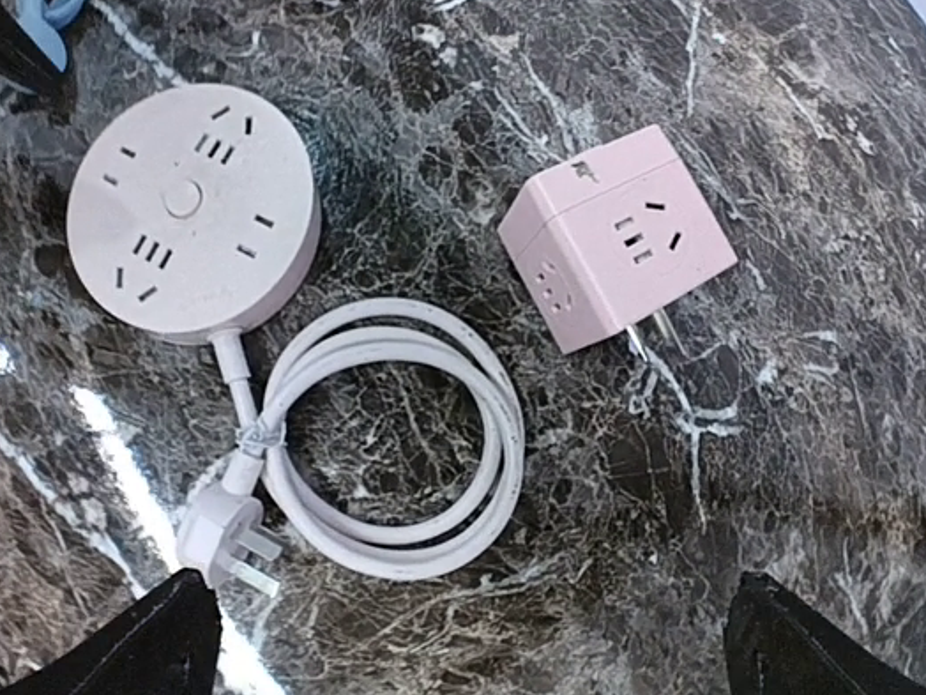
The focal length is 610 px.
For someone being photographed and looking back at this camera, is the plug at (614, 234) on their right or left? left
Suppose a toss meant for the plug hit the round socket instead. Did it go wide to the right or left of the target, as seen by the camera? left
For the round socket to be kept by the crop, which half of the frame should be trimmed off, left or right? right
